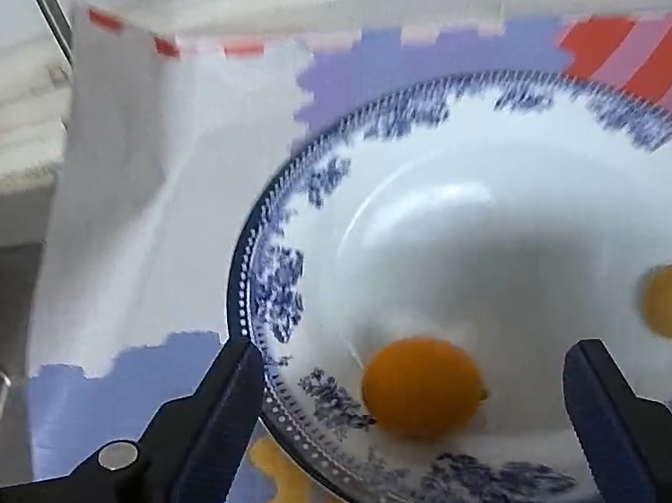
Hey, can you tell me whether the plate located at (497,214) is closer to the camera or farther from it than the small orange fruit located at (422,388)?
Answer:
Farther.
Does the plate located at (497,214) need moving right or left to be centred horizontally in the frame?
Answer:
Left.
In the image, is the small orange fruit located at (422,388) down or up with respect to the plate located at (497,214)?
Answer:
Down.
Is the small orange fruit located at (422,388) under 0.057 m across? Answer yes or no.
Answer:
Yes.
